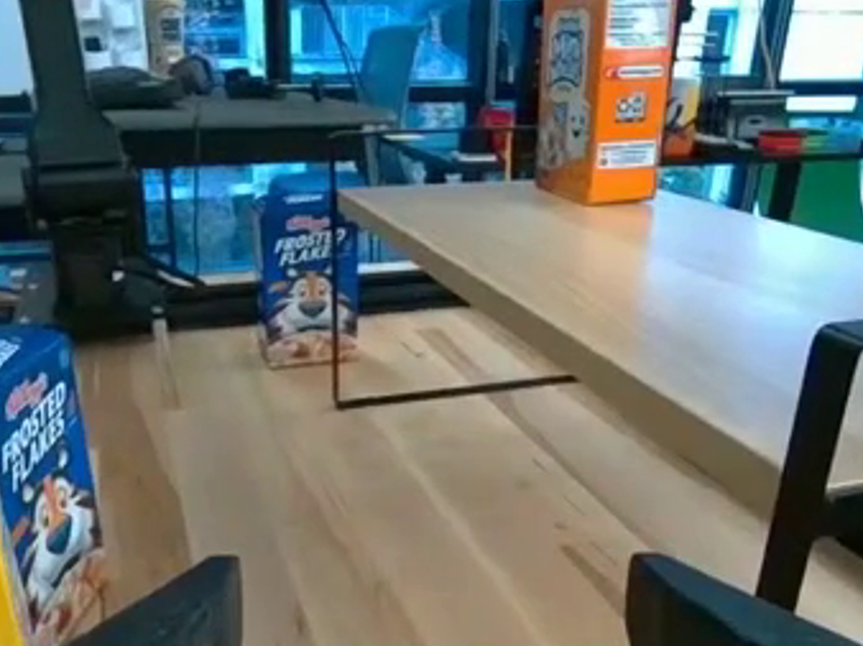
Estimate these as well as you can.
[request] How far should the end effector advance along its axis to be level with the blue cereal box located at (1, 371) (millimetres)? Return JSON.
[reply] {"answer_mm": 192}
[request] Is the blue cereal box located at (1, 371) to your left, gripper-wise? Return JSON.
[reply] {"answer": true}
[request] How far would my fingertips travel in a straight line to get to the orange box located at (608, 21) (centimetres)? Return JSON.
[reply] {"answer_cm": 40.5}
